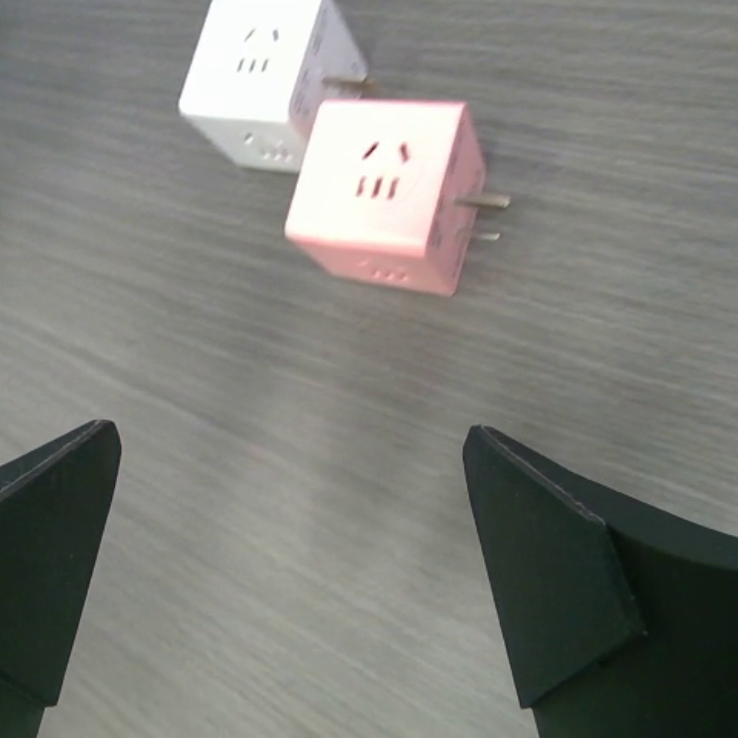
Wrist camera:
So how far away from us is the plug seen at (x=271, y=60) in this picture? Report lengths in centimeters. A rough figure will do. Say it as you would aloud. Answer: Twenty-five centimetres.
Work out how far left or right the plug seen at (x=271, y=60) is from the claw. Report lengths in centimeters. A rough figure will do. Say it as you would aloud. Answer: Left: one centimetre.
